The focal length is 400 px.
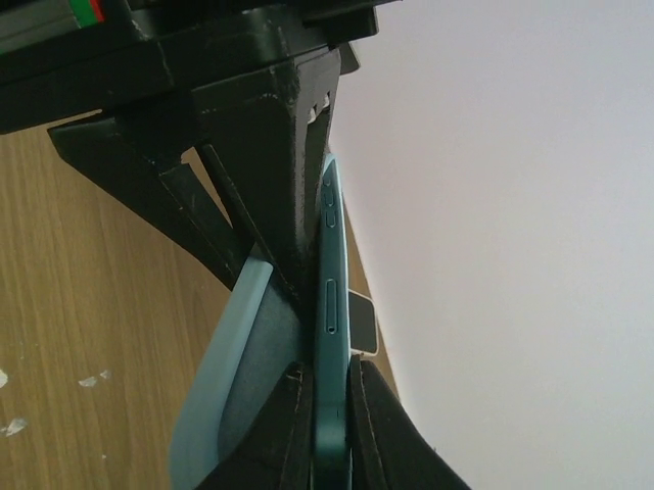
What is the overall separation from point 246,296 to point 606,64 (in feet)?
1.645

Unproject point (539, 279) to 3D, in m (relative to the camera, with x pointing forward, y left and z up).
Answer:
(0.465, -0.246, -0.038)

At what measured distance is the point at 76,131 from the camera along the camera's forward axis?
0.082 metres

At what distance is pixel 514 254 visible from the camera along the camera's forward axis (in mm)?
479

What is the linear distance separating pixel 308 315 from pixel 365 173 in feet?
1.592

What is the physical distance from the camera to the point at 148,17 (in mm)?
70

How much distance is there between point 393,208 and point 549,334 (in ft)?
0.816

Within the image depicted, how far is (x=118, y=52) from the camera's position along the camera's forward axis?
0.071 metres

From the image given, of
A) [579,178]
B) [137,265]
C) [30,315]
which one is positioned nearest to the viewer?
[30,315]

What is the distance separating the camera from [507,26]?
0.480 metres

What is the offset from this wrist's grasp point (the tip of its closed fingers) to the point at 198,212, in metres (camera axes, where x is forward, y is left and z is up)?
(0.005, 0.033, 0.041)

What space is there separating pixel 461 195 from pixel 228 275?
45.2 cm

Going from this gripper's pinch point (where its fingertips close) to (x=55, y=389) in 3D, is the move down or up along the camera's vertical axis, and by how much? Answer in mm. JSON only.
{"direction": "down", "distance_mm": 47}

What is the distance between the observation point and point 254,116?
2.95 inches

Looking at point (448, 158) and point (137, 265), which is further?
point (448, 158)

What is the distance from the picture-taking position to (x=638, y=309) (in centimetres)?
41.4

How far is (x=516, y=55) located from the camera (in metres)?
0.475

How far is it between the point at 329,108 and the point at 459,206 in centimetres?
42.5

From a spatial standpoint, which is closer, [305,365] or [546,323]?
[305,365]

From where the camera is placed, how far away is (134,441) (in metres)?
0.247

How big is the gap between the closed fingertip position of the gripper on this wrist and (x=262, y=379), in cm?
1.7

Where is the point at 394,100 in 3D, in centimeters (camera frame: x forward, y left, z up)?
(56.2, -9.3, 20.6)

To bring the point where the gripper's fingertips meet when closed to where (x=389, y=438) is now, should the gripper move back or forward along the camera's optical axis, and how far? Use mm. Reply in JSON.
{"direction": "back", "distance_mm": 37}

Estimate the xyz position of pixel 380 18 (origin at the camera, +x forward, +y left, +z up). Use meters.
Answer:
(0.574, -0.075, 0.330)

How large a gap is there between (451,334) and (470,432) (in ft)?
0.415

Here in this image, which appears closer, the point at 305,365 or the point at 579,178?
the point at 305,365

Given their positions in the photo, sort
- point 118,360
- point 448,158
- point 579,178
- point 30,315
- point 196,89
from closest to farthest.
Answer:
point 196,89, point 30,315, point 118,360, point 579,178, point 448,158
